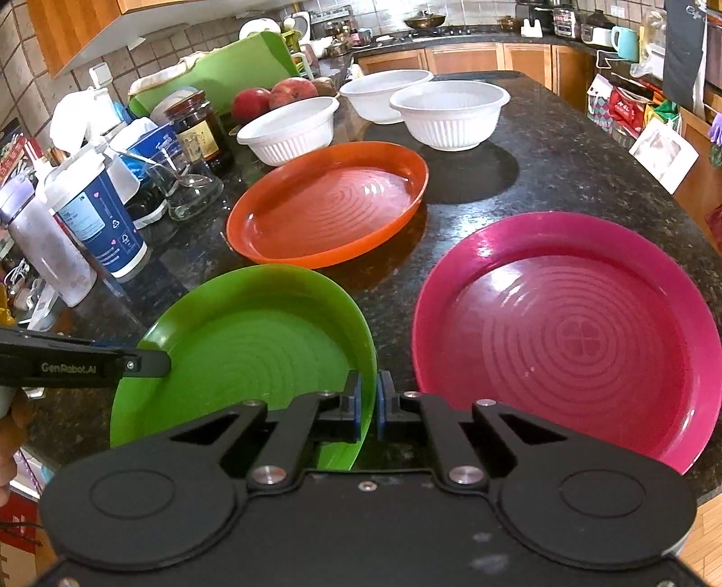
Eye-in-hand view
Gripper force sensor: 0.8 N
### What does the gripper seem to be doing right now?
It seems to be handling or picking up one of the plates on the kitchen counter.

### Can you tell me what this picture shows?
A black gripper reaches over a dark kitchen counter holding colourful plates, white bowls and assorted kitchen items.

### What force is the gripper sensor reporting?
0.8 N

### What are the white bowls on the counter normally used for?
They are normally used for holding, mixing or serving food.

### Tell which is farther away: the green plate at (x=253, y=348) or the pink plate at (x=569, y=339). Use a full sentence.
From the camera's viewpoint, the farther of the green plate at (x=253, y=348) and the pink plate at (x=569, y=339) is the green plate.

